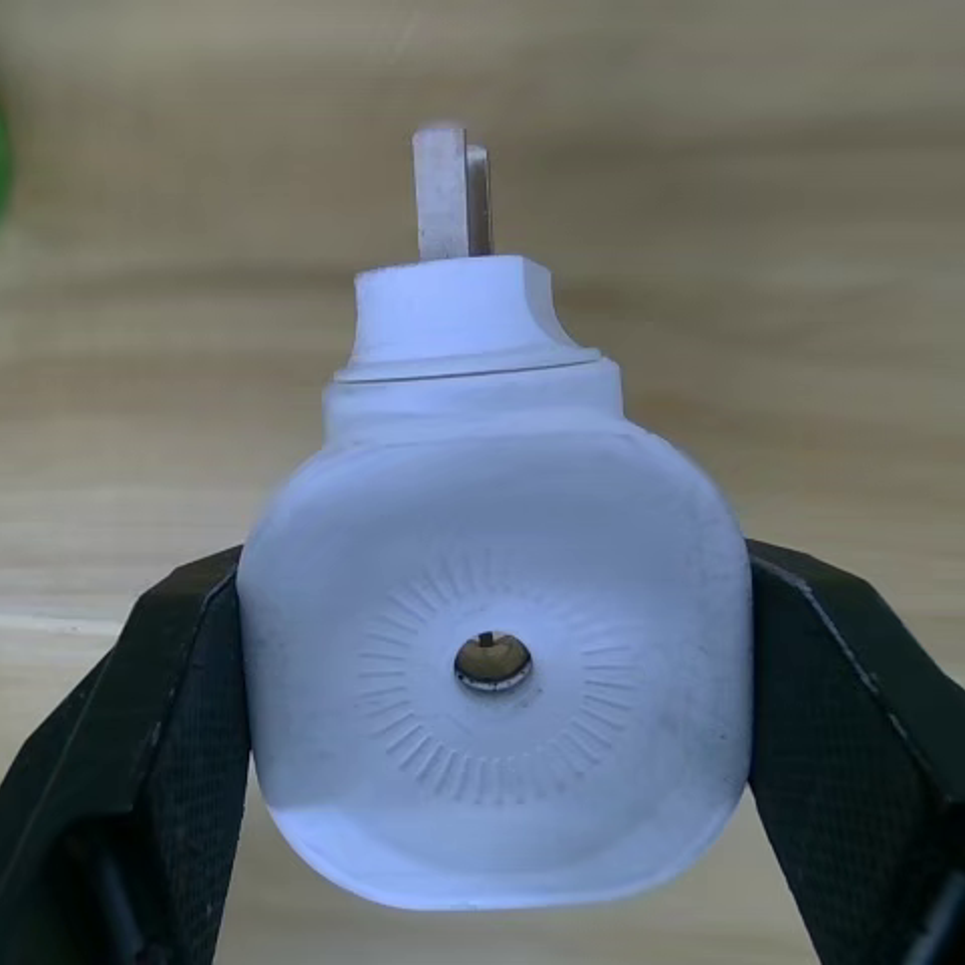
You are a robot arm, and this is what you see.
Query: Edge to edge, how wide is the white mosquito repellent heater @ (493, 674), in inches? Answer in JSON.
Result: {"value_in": 2.0}
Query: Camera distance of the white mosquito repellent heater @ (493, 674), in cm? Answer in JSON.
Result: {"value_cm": 8.9}
